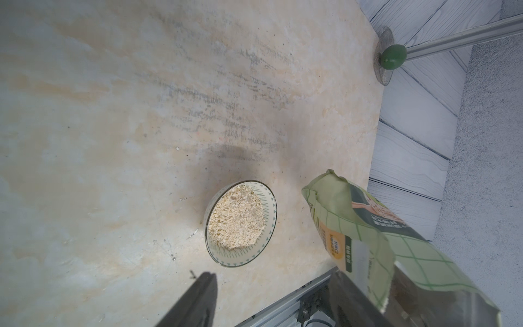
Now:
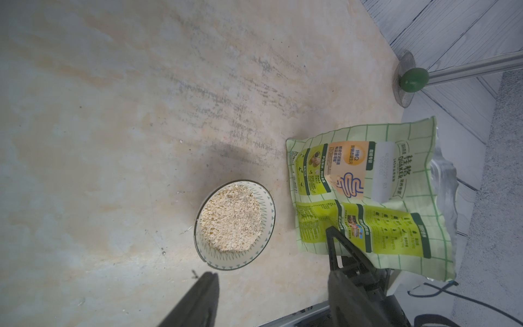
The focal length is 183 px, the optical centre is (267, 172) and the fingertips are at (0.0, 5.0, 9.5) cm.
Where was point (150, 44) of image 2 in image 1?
[133, 48]
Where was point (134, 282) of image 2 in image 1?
[149, 291]
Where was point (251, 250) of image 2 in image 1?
[257, 244]
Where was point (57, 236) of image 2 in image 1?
[67, 262]
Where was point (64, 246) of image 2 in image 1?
[75, 270]
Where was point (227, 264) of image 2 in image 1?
[237, 260]
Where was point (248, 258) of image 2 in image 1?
[256, 251]
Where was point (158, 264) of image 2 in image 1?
[170, 270]
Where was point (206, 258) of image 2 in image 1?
[218, 259]
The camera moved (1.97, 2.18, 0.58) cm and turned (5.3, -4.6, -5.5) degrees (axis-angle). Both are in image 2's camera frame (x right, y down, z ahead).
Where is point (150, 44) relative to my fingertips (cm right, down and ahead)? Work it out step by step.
Same point in image 1: (133, 48)
Lens distortion: small
Corrected for the turn = (133, 48) rotated by (-5.3, 4.6, 5.5) degrees = (171, 66)
Shift in y = 66 - 44 = 22 px
Pixels from centre = 66 - 172 = -106 px
Depth = (focal length * move down - pixels from centre * move ahead) / shift = (183 * 2.18 - (-106) * 0.58) / 22 = (398.94 - (-61.48)) / 22 = 460.42 / 22 = 20.9 cm
Right of the camera ~ -13.3 cm
Down from the camera ~ -13.8 cm
From the fingertips = (right, down, depth) - fingertips = (-13.3, -13.8, 20.9) - (0.0, 5.0, 9.5) = (-13.3, -18.8, 11.4) cm
Between the fingers? no
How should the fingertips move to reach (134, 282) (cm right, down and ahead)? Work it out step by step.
Same point in image 1: (149, 291)
Lens distortion: small, but non-square pixels can throw off triangulation
Estimated depth ~ 23.2 cm
Right of the camera ~ -16.9 cm
Down from the camera ~ 13.0 cm
From the fingertips = (right, down, depth) - fingertips = (-16.9, 13.0, 23.2) - (0.0, 5.0, 9.5) = (-16.9, 8.0, 13.7) cm
Between the fingers? no
